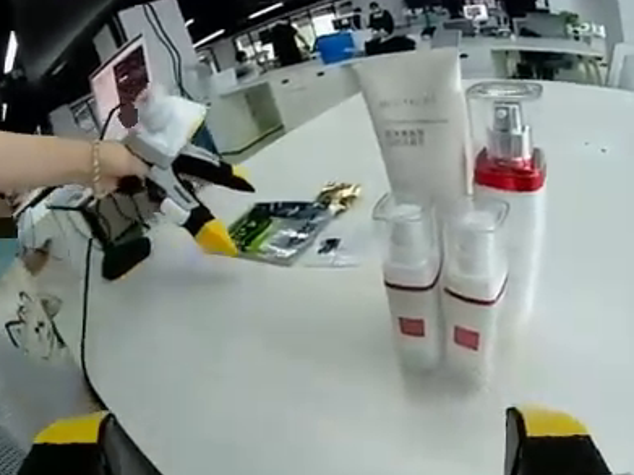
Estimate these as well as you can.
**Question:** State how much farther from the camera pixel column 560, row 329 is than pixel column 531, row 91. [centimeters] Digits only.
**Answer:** 6.7

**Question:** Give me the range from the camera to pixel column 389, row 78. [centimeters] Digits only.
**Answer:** 16.9

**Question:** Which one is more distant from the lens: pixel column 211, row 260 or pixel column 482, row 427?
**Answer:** pixel column 211, row 260

